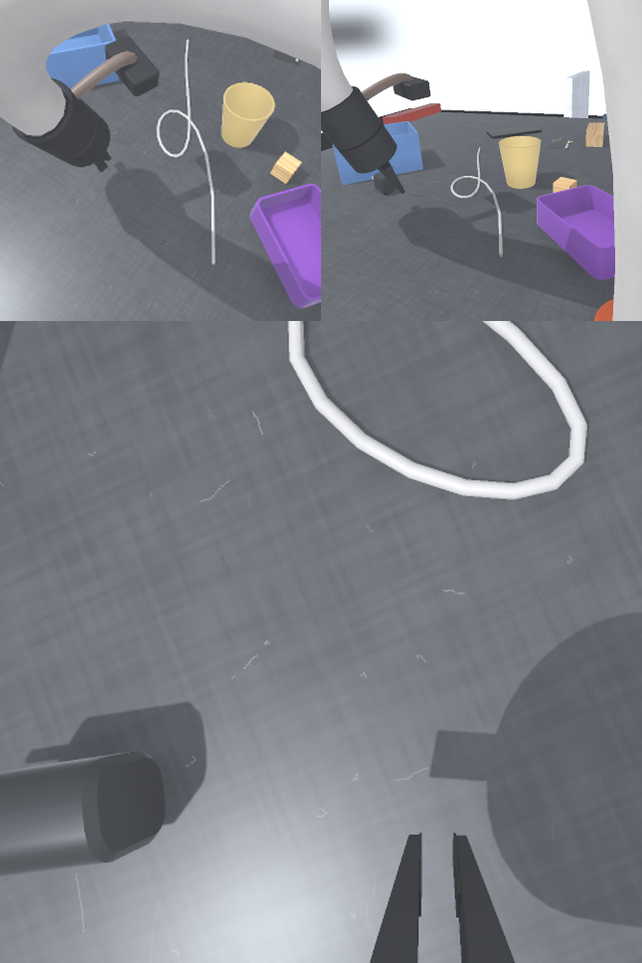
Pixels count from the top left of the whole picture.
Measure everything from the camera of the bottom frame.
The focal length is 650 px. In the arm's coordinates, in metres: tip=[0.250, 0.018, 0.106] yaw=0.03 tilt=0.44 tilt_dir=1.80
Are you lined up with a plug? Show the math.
Plug: at (74, 812)
Going straight down, the gripper lands at: (445, 812)
Offset right in the picture ≈ -0.086 m
Offset up in the picture ≈ 0.005 m
Picture right, in the arm's axes = (cos(yaw), sin(yaw)) = (cos(0.03), sin(0.03)) = (1.000, 0.030)
Picture up, in the arm's axes = (-sin(yaw), cos(yaw)) = (-0.030, 1.000)
Move = offset right × picture right + offset up × picture up = -0.086 × (1.000, 0.030) + 0.005 × (-0.030, 1.000) = (-0.086, 0.002) m
Goal = tip + move = (0.250, 0.018) + (-0.086, 0.002) = (0.164, 0.020) m
Distance to move = √((-0.086)² + 0.002²) = 0.086 m
Lined up (within 0.02 m)? 0.086 ≥ 0.02, so no
